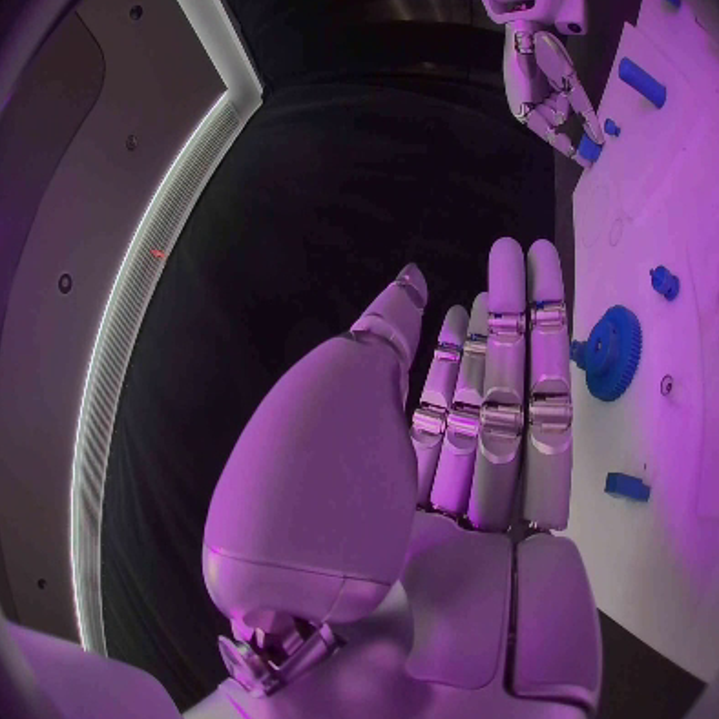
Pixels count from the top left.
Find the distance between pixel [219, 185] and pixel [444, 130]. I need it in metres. ~1.066 metres
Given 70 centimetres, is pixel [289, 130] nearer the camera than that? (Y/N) N
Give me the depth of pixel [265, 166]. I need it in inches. ~37.6 inches
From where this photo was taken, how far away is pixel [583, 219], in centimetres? ~21.3 centimetres
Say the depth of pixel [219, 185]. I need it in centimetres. ~104.3 centimetres
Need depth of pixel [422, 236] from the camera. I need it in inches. ~25.8 inches
